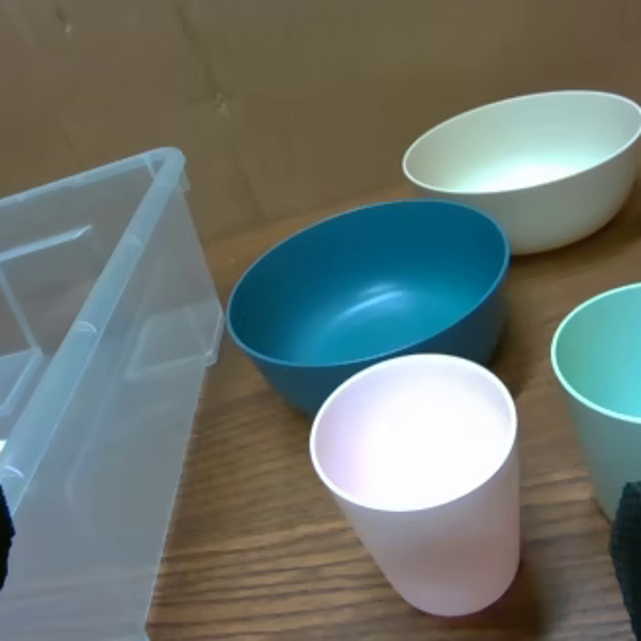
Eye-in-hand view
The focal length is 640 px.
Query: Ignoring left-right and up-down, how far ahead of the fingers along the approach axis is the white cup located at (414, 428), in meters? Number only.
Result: 0.142
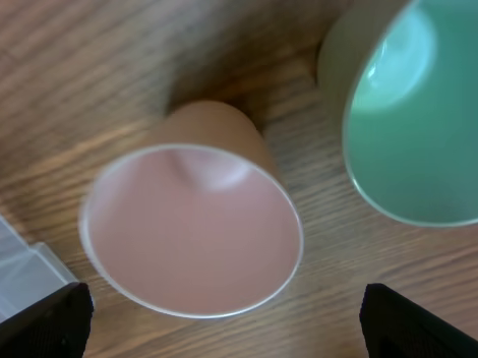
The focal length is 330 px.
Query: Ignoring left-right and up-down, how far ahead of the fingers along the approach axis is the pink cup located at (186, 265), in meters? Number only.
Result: 0.048
